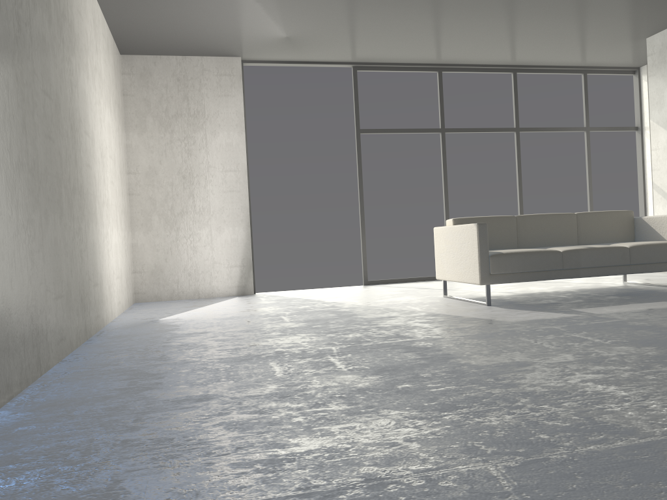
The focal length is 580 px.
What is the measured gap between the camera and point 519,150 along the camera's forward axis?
22.8 feet

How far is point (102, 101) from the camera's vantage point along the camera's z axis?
4520 millimetres

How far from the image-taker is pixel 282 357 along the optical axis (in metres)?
2.63

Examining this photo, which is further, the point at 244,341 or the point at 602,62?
the point at 602,62

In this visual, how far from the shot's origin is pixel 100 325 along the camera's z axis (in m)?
3.92

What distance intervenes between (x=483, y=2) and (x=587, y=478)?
465cm

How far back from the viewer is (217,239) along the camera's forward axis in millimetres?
6004

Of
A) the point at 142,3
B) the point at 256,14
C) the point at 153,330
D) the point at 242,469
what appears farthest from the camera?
the point at 256,14

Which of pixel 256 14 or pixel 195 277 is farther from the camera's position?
pixel 195 277

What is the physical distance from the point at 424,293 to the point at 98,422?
3792 mm

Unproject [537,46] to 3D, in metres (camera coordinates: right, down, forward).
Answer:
(2.19, -2.19, 6.22)

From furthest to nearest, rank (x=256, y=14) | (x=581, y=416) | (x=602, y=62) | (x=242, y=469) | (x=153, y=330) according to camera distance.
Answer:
(x=602, y=62)
(x=256, y=14)
(x=153, y=330)
(x=581, y=416)
(x=242, y=469)

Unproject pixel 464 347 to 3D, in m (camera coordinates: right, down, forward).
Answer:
(0.60, 0.44, 2.63)

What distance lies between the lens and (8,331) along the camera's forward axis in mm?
2108

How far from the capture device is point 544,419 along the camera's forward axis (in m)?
1.56

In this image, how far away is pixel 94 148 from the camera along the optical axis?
13.3 ft

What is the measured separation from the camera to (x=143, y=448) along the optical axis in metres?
1.50

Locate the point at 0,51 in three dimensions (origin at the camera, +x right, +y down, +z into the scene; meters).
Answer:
(-1.26, -0.75, 2.18)

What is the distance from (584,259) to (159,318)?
126 inches

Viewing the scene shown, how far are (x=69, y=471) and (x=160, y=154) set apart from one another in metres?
4.88

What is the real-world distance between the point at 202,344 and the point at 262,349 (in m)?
0.44

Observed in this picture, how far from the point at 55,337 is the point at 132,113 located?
362 cm

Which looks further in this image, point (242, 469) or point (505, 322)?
point (505, 322)
